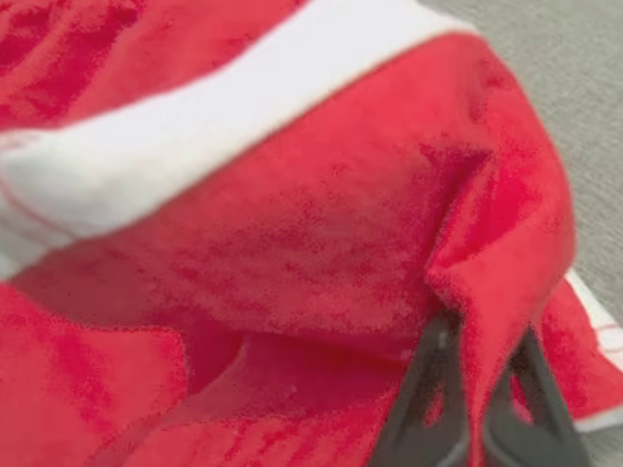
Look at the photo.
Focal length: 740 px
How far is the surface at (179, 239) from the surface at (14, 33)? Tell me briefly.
Straight-line distance, the surface at (179, 239) to the surface at (14, 33): 14.4 centimeters.
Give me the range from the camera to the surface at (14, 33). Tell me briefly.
The surface at (14, 33) lies at roughly 20.9 centimeters from the camera.
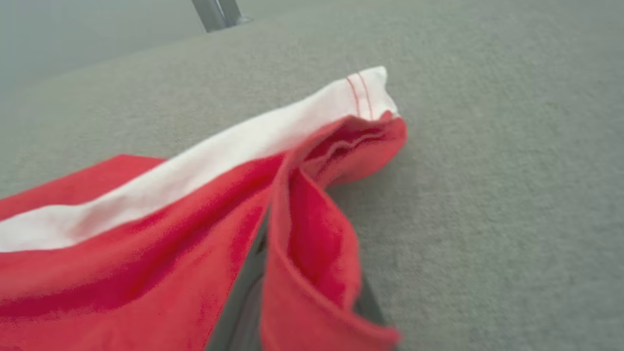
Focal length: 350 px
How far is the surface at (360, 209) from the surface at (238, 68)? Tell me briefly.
Straight-line distance, the surface at (360, 209) to the surface at (238, 68): 15.8 centimeters.
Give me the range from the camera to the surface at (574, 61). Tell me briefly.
The surface at (574, 61) lies at roughly 19.6 centimeters from the camera.
